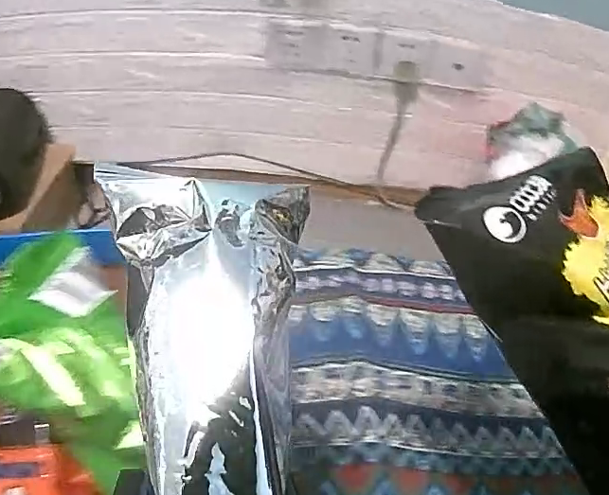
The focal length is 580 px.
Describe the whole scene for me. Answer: Several shiny bags sit in front of the camera: a green one on the left, a silver one near the middle and a black one with a yellow design on the right. Under them is a blue patterned cloth with zigzags and stripes. Behind is a pale wall of horizontal boards with a row of sockets and a cord plugged in.
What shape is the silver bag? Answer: It is a tall, roughly rectangular pouch with a flat, wide top edge.
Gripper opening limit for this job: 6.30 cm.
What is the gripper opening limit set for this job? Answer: 6.30 cm
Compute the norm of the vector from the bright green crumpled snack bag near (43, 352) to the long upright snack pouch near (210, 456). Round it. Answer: 11 cm
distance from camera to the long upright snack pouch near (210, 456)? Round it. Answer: 10 cm
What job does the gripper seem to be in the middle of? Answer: Handling or sorting packaged bags
